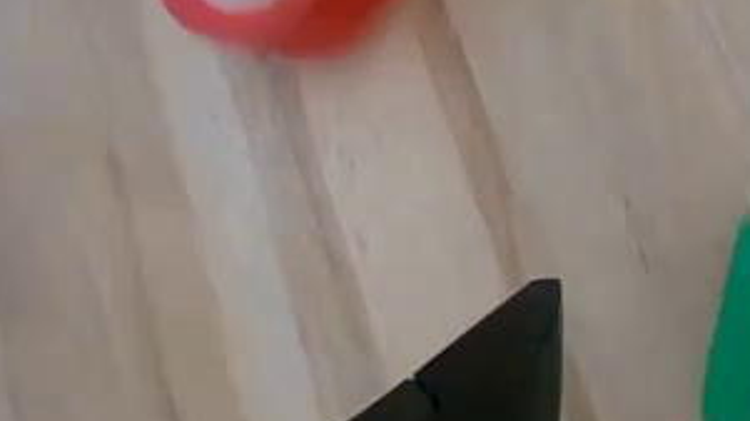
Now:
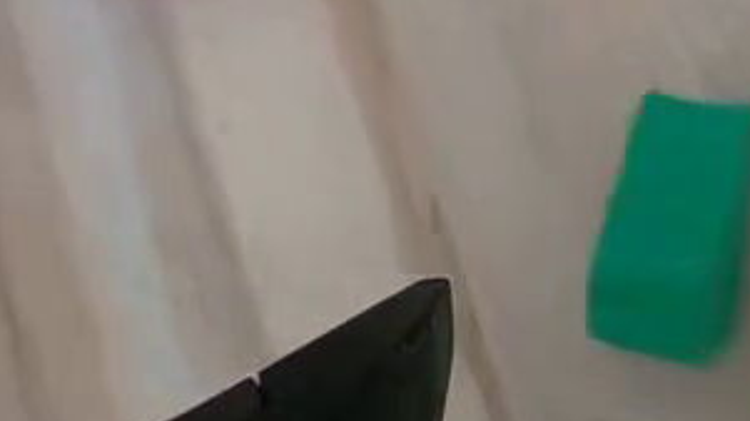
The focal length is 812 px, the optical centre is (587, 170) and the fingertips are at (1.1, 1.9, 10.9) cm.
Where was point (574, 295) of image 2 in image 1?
[683, 391]
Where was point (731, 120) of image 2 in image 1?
out of view
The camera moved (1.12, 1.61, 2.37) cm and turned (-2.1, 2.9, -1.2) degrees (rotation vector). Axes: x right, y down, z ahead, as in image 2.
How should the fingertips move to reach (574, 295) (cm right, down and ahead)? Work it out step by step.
Match in image 1: (683, 391)
Lens distortion: small
With the camera's turn undone = (683, 391) rotated by (2.1, -2.9, 1.2) degrees = (637, 360)
Parallax in y = 360 - 295 = 65 px
Pixels from centre = 360 - 170 = 190 px
Depth = (focal length * move down - pixels from centre * move ahead) / parallax = (812 * 1.61 - 190 * 2.37) / 65 = (1307.32 - 450.3) / 65 = 857.02 / 65 = 13.2 cm
Right of the camera = (x - centre x) * depth / focal length = (574 - 587) * 13.2 / 812 = -0.2 cm
Down from the camera = (y - centre y) * depth / focal length = (295 - 170) * 13.2 / 812 = 2.0 cm
Offset = (right, down, depth) - fingertips = (-0.2, 2.0, 13.2) - (1.1, 1.9, 10.9) = (-1.3, 0.1, 2.3) cm
Would closing now pinch that exact spot? no
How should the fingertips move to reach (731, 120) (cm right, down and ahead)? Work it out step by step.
Match in image 1: out of view, so can't triangulate
Depth by eye: about 11.1 cm
Right of the camera = (x - centre x) * depth / focal length = (731 - 587) * 11.1 / 812 = 2.0 cm
Down from the camera = (y - centre y) * depth / focal length = (120 - 170) * 11.1 / 812 = -0.7 cm
Offset = (right, down, depth) - fingertips = (2.0, -0.7, 11.1) - (1.1, 1.9, 10.9) = (0.9, -2.6, 0.2) cm
Would closing now pinch that exact spot? no
